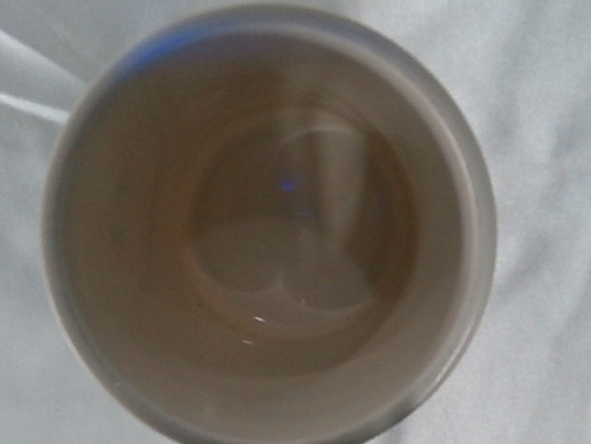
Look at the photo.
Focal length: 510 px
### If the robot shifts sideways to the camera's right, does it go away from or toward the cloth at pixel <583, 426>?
toward

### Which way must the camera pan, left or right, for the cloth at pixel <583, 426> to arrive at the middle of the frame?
right

